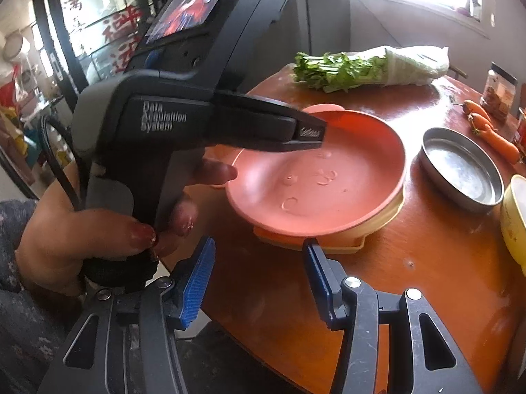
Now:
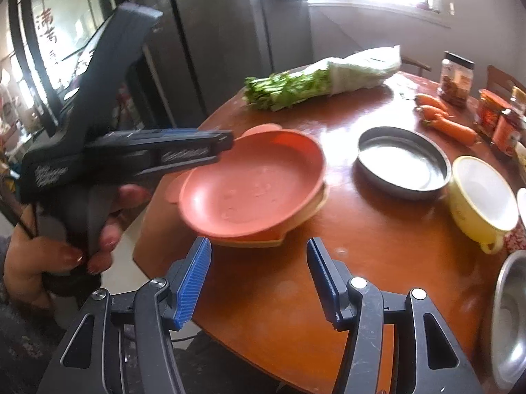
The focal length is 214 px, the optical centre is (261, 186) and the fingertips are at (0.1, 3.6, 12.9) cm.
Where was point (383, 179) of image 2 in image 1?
[451, 185]
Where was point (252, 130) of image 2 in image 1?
[314, 108]
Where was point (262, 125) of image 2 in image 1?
[323, 104]
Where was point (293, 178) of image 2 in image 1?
[365, 169]
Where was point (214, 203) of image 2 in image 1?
[271, 190]
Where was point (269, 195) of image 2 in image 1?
[336, 187]
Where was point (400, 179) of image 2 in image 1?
[461, 187]
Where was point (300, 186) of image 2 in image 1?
[377, 181]
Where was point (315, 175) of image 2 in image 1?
[396, 171]
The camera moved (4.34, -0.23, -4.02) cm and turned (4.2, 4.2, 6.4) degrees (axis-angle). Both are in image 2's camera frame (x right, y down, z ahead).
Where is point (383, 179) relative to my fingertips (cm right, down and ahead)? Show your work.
In image 1: (451, 185)
Lens distortion: too large to triangulate
Estimated depth ≈ 19.9 cm
Right of the camera ≈ 12.9 cm
Down from the camera ≈ -0.7 cm
Offset = (right, down, depth) - fingertips = (12.9, -0.7, 19.9) - (0.1, 3.6, 12.9) = (12.8, -4.3, 7.0) cm
Between the fingers? no
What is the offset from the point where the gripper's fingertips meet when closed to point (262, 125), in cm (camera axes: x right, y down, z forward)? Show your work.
In image 1: (323, 104)
Lens distortion: too large to triangulate
Estimated depth ≈ 27.0 cm
Right of the camera = (x - centre x) × depth / focal length = (262 - 261) × 27.0 / 214 = 0.1 cm
Down from the camera = (y - centre y) × depth / focal length = (125 - 186) × 27.0 / 214 = -7.7 cm
Offset = (right, down, depth) - fingertips = (0.1, -7.7, 27.0) - (0.1, 3.6, 12.9) = (0.0, -11.3, 14.1) cm
Between the fingers? no
